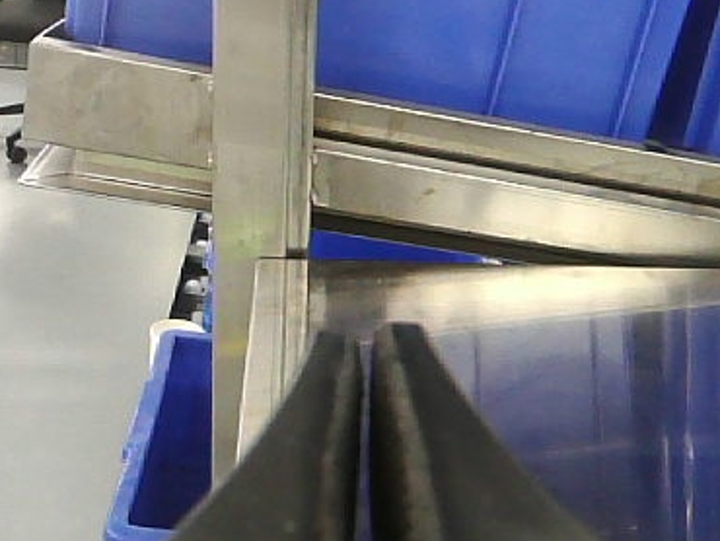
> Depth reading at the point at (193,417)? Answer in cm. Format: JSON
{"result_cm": 113}
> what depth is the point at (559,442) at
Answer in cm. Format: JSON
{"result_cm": 45}
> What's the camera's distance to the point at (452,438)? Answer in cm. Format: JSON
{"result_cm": 9}
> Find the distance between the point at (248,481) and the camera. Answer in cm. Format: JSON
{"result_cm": 8}
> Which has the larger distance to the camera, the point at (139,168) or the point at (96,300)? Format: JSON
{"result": "point at (96,300)"}
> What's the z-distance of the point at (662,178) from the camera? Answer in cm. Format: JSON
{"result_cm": 70}
